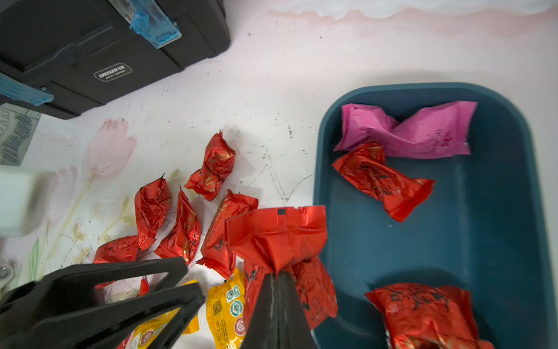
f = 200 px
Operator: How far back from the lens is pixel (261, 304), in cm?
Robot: Looking through the camera, pixel (261, 304) is about 7.4 cm away.
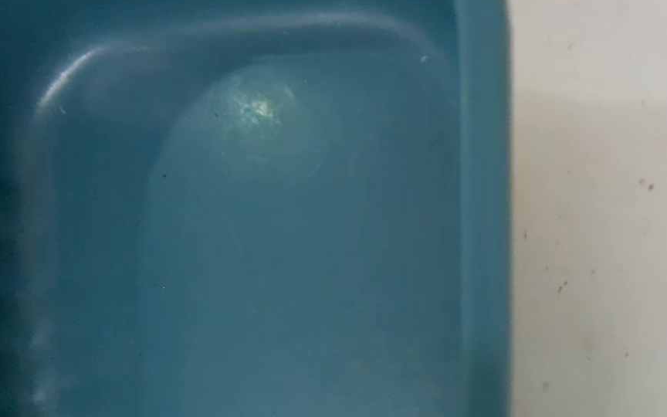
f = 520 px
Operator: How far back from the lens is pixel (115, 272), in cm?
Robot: Looking through the camera, pixel (115, 272) is about 17.0 cm away.
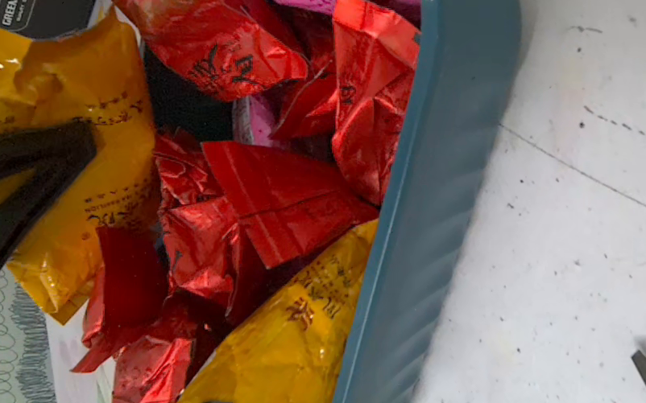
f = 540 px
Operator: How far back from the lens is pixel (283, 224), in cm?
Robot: Looking through the camera, pixel (283, 224) is about 20.4 cm away.
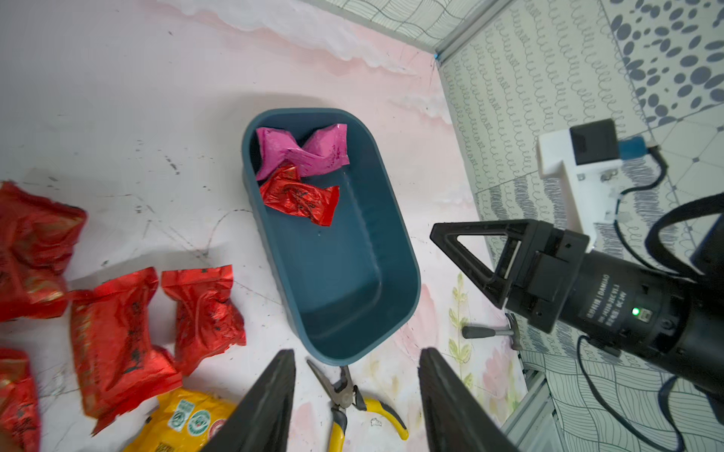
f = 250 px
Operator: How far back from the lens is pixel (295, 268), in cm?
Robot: Looking through the camera, pixel (295, 268) is about 29.4 cm away.
